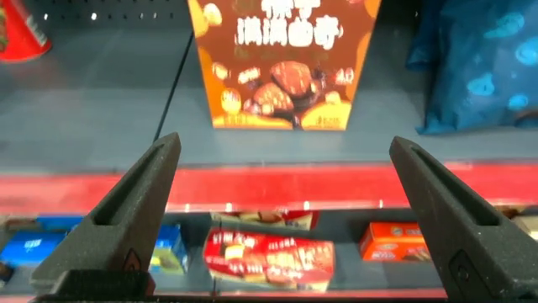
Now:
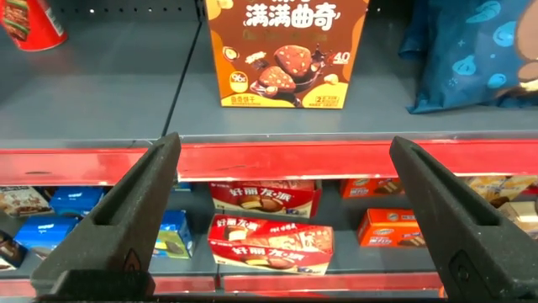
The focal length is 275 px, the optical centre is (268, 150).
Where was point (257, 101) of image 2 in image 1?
[252, 122]
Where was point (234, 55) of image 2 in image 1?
[225, 72]
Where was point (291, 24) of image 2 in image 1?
[288, 43]
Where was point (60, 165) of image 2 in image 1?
[37, 193]
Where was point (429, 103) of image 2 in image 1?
[441, 123]
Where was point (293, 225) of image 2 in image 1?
[292, 242]
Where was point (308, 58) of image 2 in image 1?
[307, 77]
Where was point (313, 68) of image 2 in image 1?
[314, 88]
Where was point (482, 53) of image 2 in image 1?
[501, 71]
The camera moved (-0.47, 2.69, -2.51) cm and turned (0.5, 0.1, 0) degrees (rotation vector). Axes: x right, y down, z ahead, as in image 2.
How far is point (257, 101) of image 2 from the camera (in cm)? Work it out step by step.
Same point in image 1: (252, 122)
Lens distortion: small
Without the rotation = (252, 122) rotated by (-0.5, -0.1, 0) degrees = (252, 124)
Shift in y = 124 - 101 = 23 px
Pixels from centre = 124 - 150 = -26 px
Depth = (focal length · move down - pixels from centre · move ahead) / shift = (275 · 2.69 - (-26) · (-2.51)) / 23 = (739.75 - 65.26) / 23 = 674.49 / 23 = 29.3 cm
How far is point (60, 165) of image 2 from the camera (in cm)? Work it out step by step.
Same point in image 1: (37, 193)
Lens distortion: small
Without the rotation = (37, 193) rotated by (-0.5, -0.1, 0) degrees = (36, 196)
Shift in y = 196 - 165 = 31 px
Pixels from centre = 196 - 150 = 46 px
Depth = (focal length · move down - pixels from centre · move ahead) / shift = (275 · 2.69 - 46 · (-2.51)) / 31 = (739.75 - (-115.46)) / 31 = 855.21 / 31 = 27.6 cm
